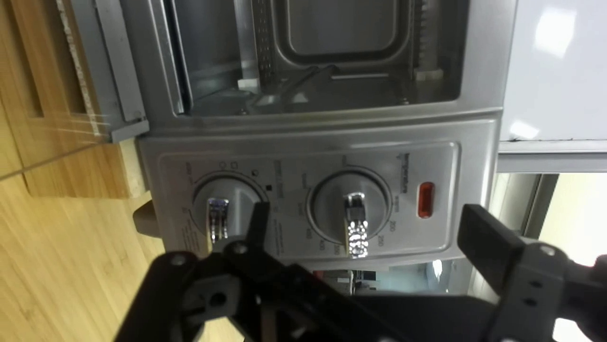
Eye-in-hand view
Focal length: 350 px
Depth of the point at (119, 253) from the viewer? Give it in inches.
10.3 in

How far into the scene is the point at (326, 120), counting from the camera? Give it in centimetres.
15.6 cm

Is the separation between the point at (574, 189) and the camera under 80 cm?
No

